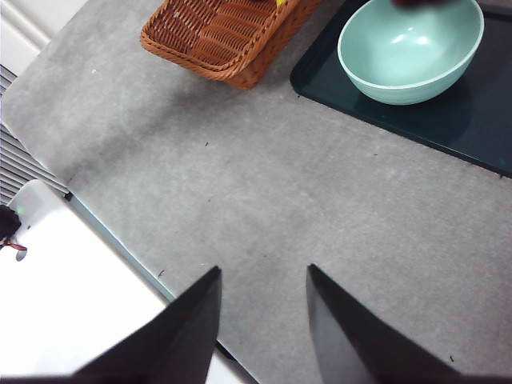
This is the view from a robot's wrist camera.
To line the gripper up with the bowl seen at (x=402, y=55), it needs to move 14.5 centimetres to the right.
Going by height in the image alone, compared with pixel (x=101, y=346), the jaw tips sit higher.
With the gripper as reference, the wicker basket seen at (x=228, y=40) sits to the left.
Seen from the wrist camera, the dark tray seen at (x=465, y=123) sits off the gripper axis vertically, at 1.1 centimetres up.
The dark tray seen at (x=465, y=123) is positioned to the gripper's right.
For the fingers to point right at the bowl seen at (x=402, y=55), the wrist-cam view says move up.
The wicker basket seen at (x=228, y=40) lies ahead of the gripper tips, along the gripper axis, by 42.2 centimetres.
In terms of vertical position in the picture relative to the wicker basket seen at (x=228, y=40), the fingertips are further down.
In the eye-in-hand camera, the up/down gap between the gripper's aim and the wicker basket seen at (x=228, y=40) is 8.5 centimetres up.
